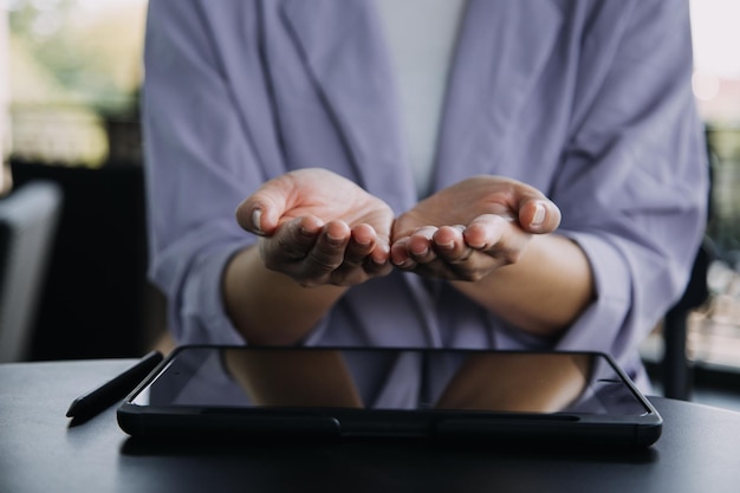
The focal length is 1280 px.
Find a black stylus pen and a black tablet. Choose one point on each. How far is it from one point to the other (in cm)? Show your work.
Black stylus pen: pixel (114, 389), depth ≈ 59.9 cm
Black tablet: pixel (387, 399), depth ≈ 58.3 cm
Offset in the image plane ≈ 12.8 cm
Depth offset = 59.9 − 58.3 = 1.6 cm
Straight-line distance = √(offset in the image plane² + depth offset²) = √(12.8² + 1.6²) = 12.9 cm
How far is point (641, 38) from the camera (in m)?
0.868
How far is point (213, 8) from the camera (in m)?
0.871
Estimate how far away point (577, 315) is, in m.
0.817
